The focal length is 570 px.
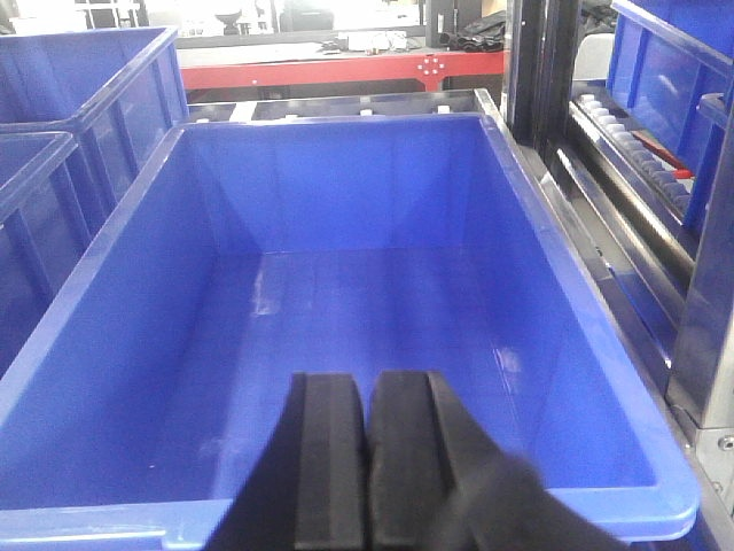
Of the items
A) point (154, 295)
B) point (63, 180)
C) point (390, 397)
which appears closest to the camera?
point (390, 397)

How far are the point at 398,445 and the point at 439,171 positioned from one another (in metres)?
0.598

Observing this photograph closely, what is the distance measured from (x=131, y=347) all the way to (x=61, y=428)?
107mm

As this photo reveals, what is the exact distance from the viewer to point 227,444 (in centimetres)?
47.8

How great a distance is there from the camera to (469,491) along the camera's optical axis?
76mm

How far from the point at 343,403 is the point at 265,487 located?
23mm

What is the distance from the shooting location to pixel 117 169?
76.4 centimetres

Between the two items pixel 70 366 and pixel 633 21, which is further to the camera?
pixel 633 21

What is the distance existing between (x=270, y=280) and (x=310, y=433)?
591 mm

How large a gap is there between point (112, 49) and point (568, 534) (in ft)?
3.847

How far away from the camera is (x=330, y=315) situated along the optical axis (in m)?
0.615

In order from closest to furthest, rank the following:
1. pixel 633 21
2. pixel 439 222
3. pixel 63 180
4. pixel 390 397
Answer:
pixel 390 397
pixel 63 180
pixel 439 222
pixel 633 21

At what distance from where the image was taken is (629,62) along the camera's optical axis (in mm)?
1008

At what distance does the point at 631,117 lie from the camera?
1048 millimetres

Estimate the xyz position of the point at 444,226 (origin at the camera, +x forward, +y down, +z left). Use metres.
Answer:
(0.704, -0.038, -0.098)

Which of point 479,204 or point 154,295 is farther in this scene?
point 479,204

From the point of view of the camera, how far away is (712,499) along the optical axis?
38.7 centimetres

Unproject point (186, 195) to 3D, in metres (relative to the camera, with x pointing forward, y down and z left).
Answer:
(0.614, -0.066, 0.191)

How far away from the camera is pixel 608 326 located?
34.0 centimetres

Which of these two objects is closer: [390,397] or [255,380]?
[390,397]

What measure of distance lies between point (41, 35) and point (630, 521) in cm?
115.9

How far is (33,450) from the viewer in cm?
32.1

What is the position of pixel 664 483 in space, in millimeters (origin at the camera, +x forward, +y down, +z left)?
(253, 99, -132)
